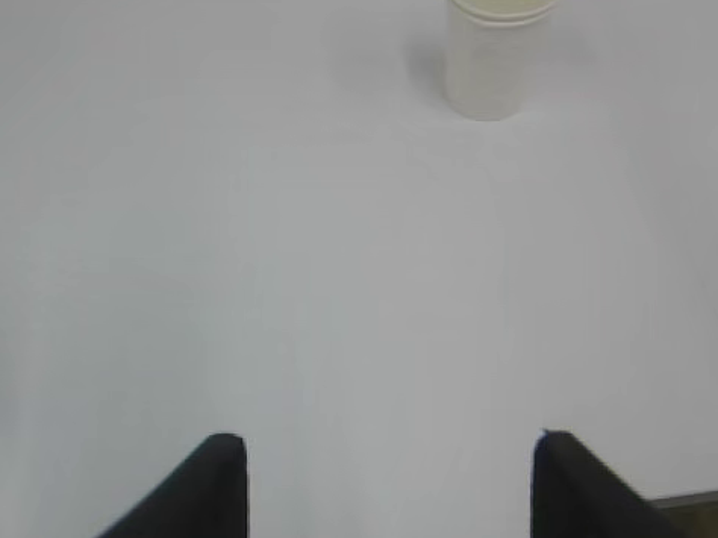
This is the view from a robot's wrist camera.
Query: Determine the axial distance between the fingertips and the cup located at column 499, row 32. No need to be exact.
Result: 350 mm.
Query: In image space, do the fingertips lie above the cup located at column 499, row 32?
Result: No.
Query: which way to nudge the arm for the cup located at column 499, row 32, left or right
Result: Right.
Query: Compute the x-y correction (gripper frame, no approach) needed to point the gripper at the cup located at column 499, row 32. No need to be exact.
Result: 64 mm right / 58 mm up.
